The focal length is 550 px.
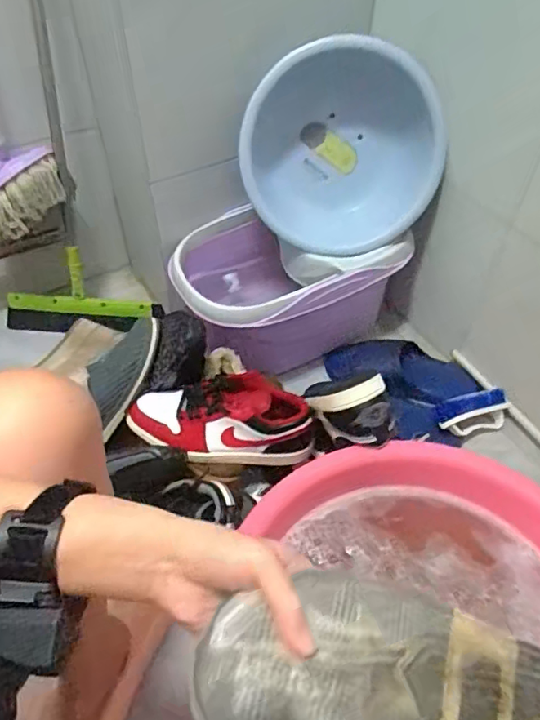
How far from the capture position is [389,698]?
30.1 cm

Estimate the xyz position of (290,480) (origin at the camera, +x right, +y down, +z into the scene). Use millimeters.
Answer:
(26, 153, 690)

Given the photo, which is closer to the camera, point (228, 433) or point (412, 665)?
point (412, 665)

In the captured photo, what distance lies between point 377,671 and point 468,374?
753 millimetres

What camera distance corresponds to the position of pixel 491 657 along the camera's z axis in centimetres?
33.5

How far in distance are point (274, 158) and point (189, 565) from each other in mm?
796

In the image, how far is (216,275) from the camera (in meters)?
1.016

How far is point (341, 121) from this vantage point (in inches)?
36.83

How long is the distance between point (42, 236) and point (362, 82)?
2.070 feet

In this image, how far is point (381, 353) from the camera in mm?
1029

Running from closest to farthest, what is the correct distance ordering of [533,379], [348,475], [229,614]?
[229,614] → [348,475] → [533,379]

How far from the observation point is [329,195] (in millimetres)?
1000

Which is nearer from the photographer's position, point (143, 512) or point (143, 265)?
point (143, 512)

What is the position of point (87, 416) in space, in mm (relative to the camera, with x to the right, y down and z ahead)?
(-133, 41, 396)

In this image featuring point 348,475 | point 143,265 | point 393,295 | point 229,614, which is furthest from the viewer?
point 143,265

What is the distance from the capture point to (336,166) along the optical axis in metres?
0.979

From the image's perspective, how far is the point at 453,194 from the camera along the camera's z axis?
988 millimetres

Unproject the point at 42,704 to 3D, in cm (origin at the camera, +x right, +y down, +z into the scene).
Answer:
(-25.8, 39.0, 61.4)

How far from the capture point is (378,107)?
3.026 ft

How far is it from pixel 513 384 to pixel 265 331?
0.433 m

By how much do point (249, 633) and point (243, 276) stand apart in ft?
2.635

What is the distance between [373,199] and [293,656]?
2.807 feet

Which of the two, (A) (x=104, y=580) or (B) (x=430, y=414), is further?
(B) (x=430, y=414)
